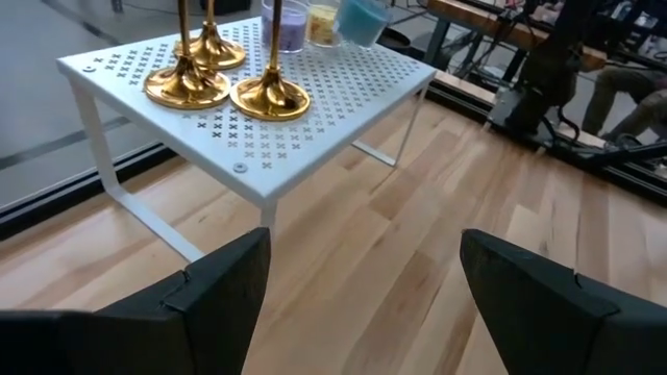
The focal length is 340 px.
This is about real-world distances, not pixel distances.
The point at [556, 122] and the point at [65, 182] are 95.9 cm apart.
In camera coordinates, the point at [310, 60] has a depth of 40.3 cm.
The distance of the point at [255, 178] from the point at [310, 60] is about 22.9 cm.
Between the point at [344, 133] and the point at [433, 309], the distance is 21.5 cm.
